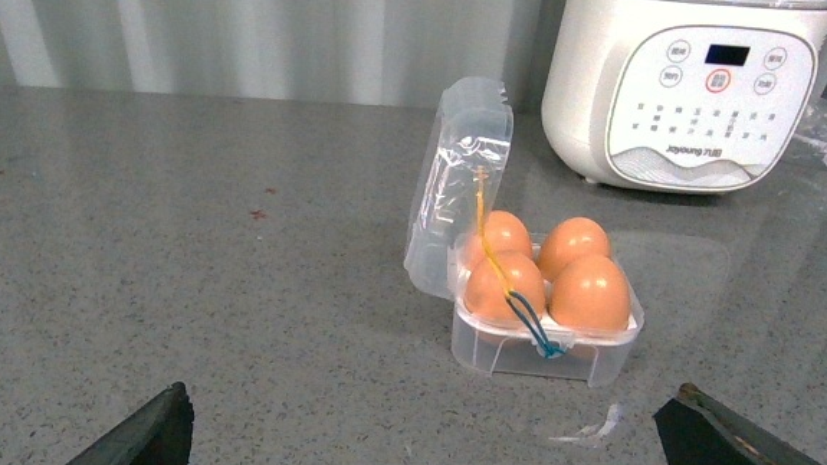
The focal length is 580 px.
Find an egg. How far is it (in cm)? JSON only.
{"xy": [591, 292], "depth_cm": 29.2}
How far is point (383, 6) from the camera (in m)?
0.696
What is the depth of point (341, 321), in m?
0.350
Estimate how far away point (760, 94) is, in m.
0.459
